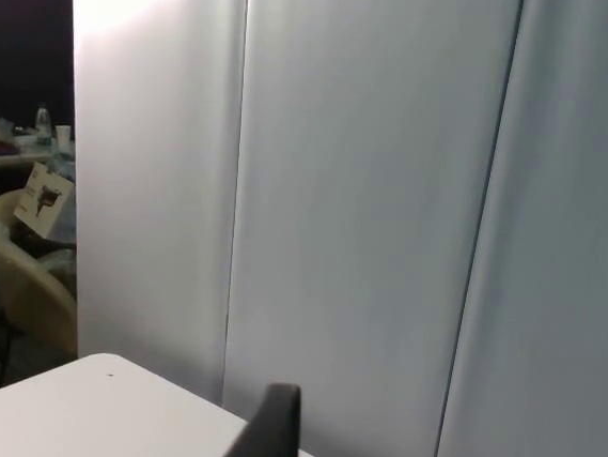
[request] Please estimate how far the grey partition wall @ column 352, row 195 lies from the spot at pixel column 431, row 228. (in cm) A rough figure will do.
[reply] 12 centimeters.
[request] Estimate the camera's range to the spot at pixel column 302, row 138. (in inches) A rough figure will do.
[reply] 35 inches.
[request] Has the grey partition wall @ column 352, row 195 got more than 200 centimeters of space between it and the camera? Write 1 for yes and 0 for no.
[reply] 0
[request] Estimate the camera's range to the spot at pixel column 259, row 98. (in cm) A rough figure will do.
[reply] 93 centimeters.
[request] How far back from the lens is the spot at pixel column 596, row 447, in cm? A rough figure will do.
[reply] 72 centimeters.
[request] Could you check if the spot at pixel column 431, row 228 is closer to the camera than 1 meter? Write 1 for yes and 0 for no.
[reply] 1
